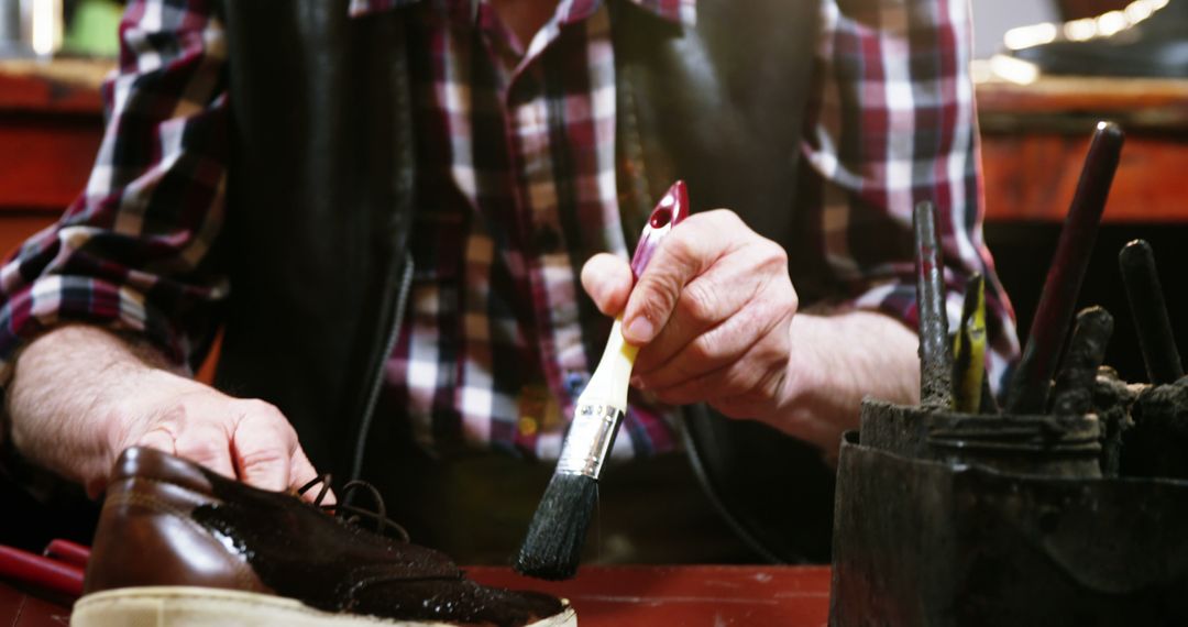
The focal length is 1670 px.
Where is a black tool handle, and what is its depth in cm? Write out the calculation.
Pixel: (1066, 274)
Endpoints: (1021, 413), (1113, 124)
Apparent size = √((1113 - 1021)² + (413 - 124)²) = 303 px
True size ≈ 12.4 cm
Depth = focal length · true size / apparent size = 1670 · 12.4 / 303 = 68.3 cm
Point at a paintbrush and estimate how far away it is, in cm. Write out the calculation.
Pixel: (591, 430)
Endpoints: (540, 576), (680, 180)
Apparent size = √((680 - 540)² + (576 - 180)²) = 420 px
True size ≈ 21.6 cm
Depth = focal length · true size / apparent size = 1670 · 21.6 / 420 = 85.9 cm
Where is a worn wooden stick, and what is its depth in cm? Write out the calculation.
Pixel: (932, 315)
Endpoints: (924, 200), (938, 407)
Apparent size = √((938 - 924)² + (407 - 200)²) = 207 px
True size ≈ 9.7 cm
Depth = focal length · true size / apparent size = 1670 · 9.7 / 207 = 78.3 cm
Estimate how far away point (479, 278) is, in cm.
128.4
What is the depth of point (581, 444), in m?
0.860
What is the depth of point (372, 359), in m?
1.241
